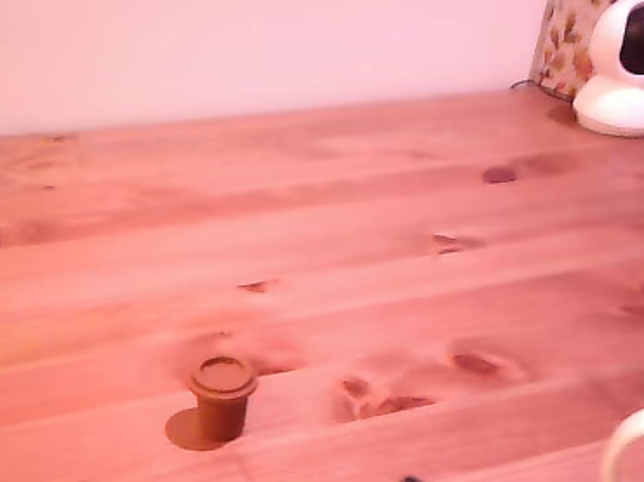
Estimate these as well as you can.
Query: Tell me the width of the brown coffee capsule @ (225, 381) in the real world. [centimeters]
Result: Something like 2.5 centimeters.
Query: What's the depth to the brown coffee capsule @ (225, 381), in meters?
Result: 0.341 meters from the camera.
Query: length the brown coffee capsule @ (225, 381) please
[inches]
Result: I'd put the brown coffee capsule @ (225, 381) at 1.5 inches.
